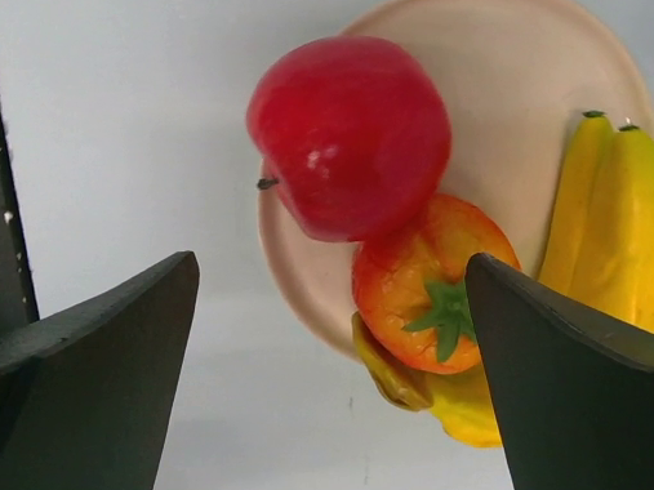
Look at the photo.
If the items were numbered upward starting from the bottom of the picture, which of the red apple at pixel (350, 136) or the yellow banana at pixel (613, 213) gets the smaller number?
The yellow banana.
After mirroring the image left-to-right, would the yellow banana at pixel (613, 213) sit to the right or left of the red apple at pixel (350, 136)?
Left.
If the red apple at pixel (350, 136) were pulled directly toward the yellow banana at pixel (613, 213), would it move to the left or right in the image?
Right.
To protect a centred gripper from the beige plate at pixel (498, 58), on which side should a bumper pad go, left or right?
Right.
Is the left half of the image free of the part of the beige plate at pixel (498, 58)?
Yes.
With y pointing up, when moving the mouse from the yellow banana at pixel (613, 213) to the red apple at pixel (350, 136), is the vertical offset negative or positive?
Positive.
